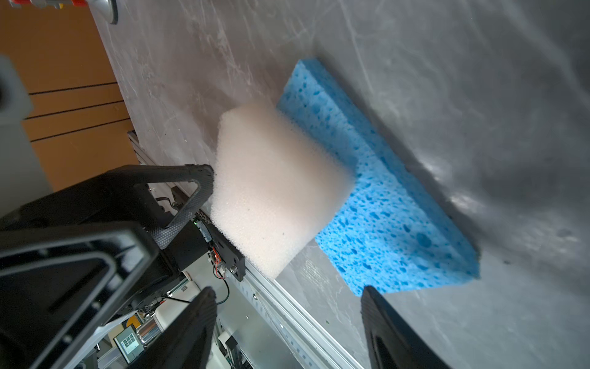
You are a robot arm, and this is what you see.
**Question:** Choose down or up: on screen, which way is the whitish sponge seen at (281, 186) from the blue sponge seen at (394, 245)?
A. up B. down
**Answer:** A

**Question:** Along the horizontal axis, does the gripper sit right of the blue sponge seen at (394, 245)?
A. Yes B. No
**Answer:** B

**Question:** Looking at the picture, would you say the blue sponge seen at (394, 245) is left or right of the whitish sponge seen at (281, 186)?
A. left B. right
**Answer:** B

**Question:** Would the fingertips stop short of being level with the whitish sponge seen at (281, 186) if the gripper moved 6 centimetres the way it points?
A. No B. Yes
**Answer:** A

